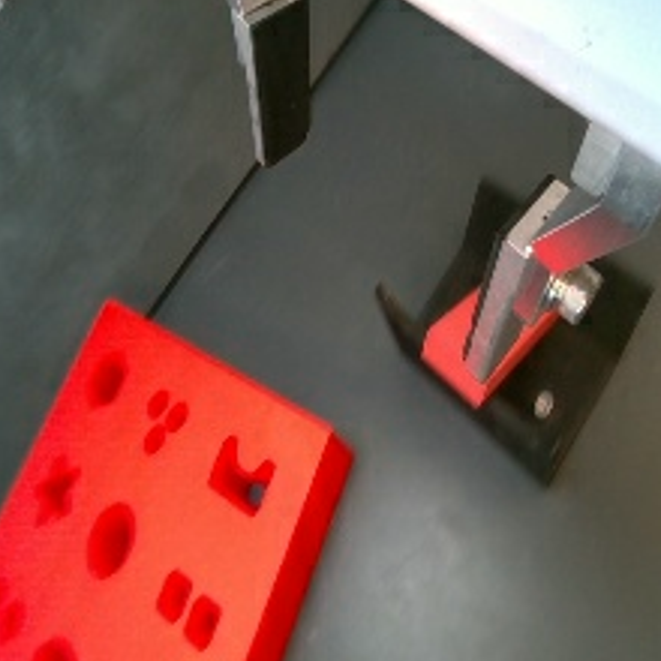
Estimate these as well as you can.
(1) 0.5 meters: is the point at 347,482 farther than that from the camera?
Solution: nope
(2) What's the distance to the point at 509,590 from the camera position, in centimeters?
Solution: 27.6 centimeters
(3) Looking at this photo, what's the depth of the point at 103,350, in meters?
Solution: 0.383 meters
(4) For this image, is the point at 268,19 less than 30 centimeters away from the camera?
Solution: yep
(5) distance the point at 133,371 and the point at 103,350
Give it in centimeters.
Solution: 3.9 centimeters
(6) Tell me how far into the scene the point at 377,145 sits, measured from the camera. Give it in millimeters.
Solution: 415 millimeters
